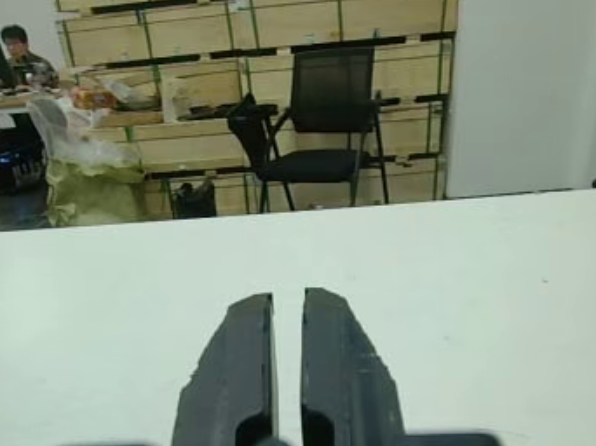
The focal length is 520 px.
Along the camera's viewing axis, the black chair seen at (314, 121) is 2.68 metres out.
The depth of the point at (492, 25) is 2.71 metres.
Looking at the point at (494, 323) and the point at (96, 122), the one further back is the point at (96, 122).
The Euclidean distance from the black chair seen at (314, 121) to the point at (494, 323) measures 2.40 metres.
